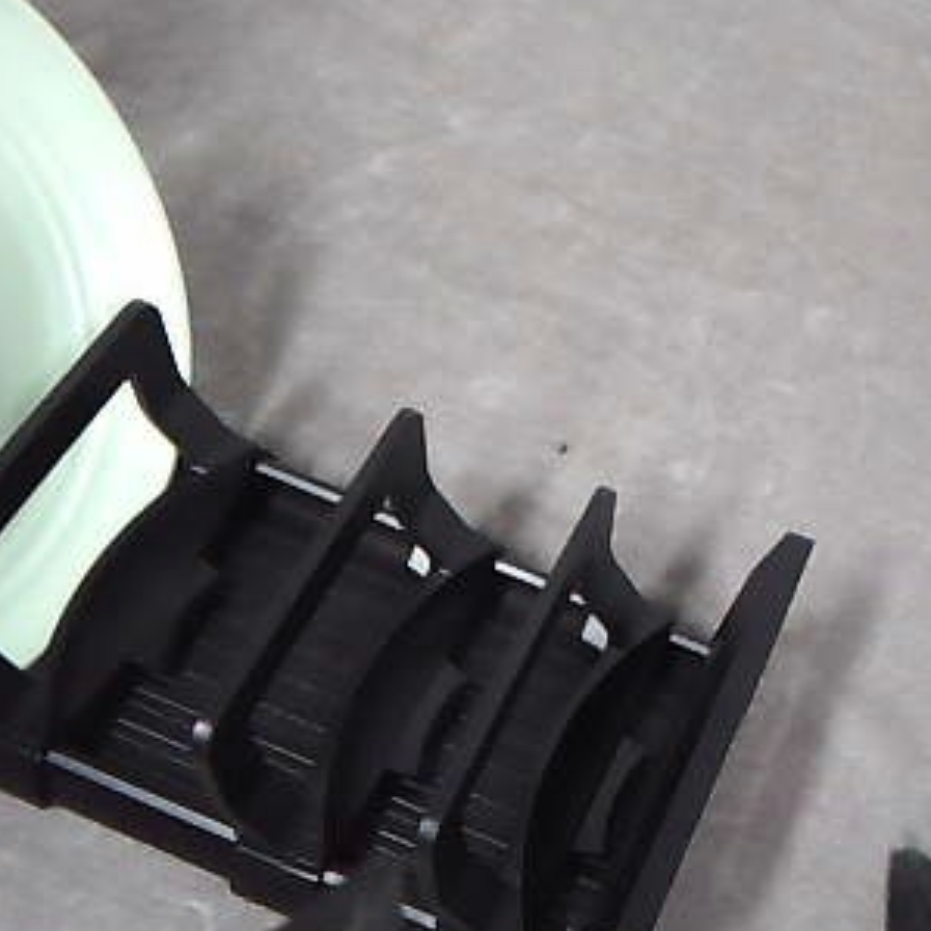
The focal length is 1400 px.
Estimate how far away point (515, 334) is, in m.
0.474
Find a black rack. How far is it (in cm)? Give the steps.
Pixel: (390, 677)
Edges: (225, 874), (413, 416)
Size in the image = √((413 − 225)² + (874 − 416)²) = 495 px
Real size ≈ 12.5 cm
Distance from the camera = focal length × real size ÷ size in the image = 1400 × 12.5 ÷ 495 = 35.4 cm
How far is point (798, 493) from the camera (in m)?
0.452
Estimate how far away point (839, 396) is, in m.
0.476
